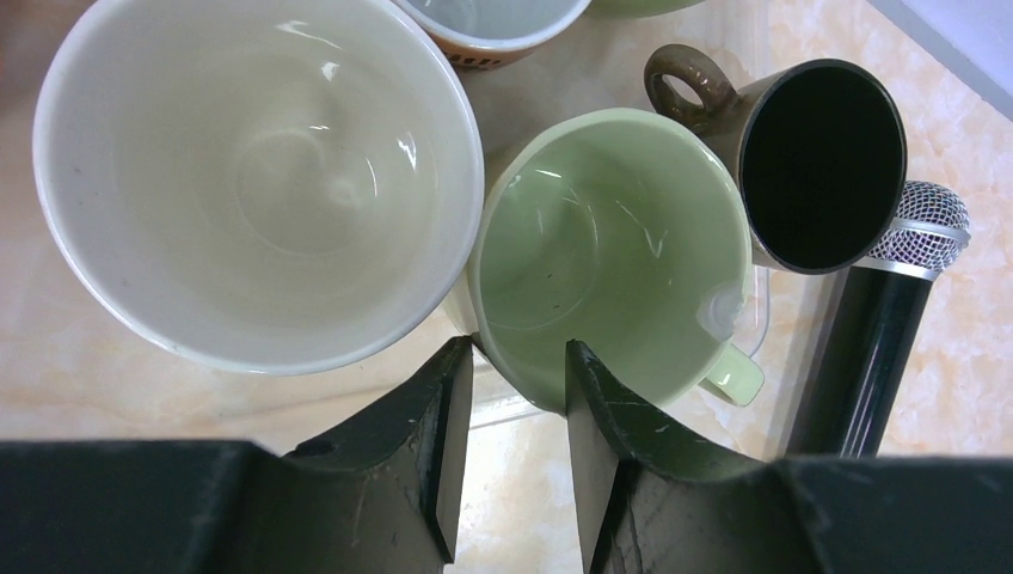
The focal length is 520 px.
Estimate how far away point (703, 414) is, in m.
0.27
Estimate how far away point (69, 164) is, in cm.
9.1
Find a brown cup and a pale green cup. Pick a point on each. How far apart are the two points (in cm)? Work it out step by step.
Brown cup: at (803, 132), depth ≈ 18.5 cm
Pale green cup: at (609, 262), depth ≈ 20.2 cm
Difference in the image plane ≈ 8.2 cm
Depth difference = 20.2 − 18.5 = 1.7 cm
Total distance = √(difference in the image plane² + depth difference²) = √(8.2² + 1.7²) = 8.4 cm
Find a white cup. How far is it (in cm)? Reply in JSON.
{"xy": [258, 150], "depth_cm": 19.0}
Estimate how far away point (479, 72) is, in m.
0.21
